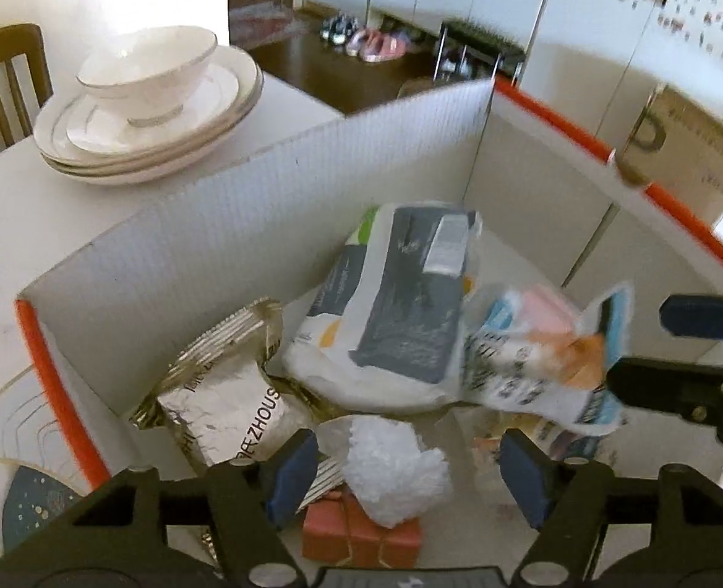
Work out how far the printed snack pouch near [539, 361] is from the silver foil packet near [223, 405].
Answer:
136 mm
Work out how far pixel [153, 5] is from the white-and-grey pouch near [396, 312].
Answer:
1121 mm
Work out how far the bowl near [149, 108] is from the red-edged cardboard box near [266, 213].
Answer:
192 mm
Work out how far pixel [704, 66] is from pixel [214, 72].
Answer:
1619 mm
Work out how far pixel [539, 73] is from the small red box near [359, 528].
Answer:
1984 mm
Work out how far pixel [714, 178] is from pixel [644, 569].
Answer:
1654 mm
